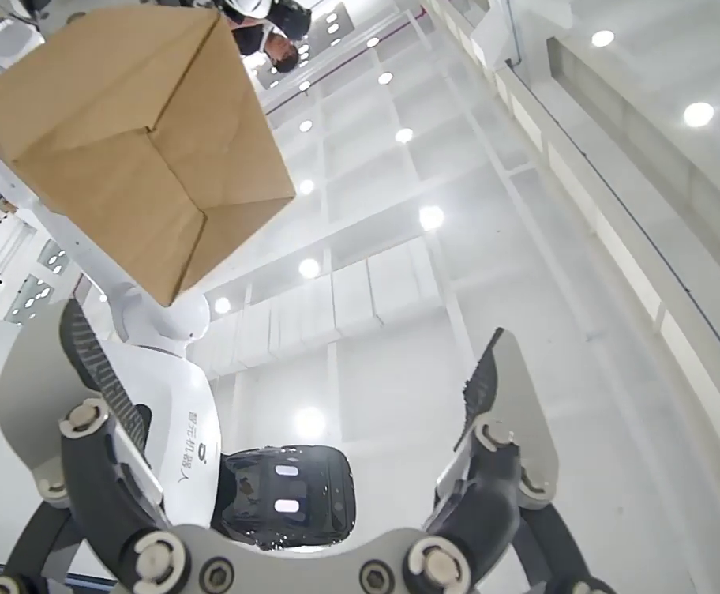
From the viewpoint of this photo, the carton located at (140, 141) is 0.12 m away.
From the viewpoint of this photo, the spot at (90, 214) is 0.12 m away.
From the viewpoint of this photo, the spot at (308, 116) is 7.79 m away.
